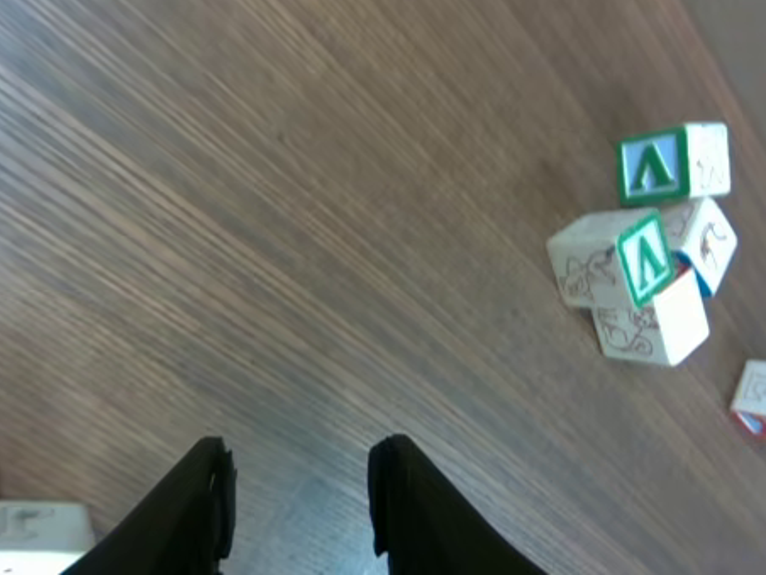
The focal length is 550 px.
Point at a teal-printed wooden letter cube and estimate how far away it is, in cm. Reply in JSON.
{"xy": [671, 160], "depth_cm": 21.9}
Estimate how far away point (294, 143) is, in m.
0.168
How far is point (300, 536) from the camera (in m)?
0.168
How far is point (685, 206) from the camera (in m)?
0.224
